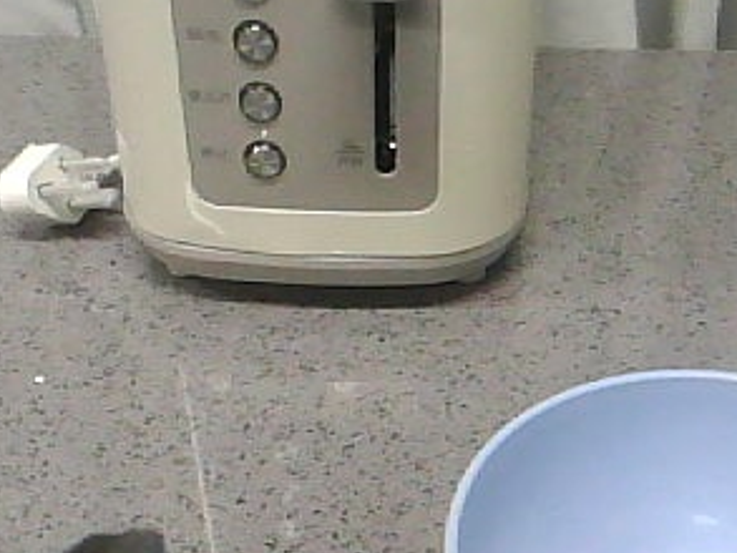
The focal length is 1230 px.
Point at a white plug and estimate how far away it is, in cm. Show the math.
Position in the image: (49, 184)
Opposite edges: (57, 144), (57, 222)
Size in the image = 222 − 144 = 78 px
True size ≈ 3.0 cm
Distance = focal length × true size / size in the image = 1230 × 3.0 / 78 = 47.3 cm
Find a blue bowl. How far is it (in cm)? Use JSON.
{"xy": [620, 519], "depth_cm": 33.8}
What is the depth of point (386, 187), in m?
0.416
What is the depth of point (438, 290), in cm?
46.2
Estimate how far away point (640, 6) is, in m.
0.654
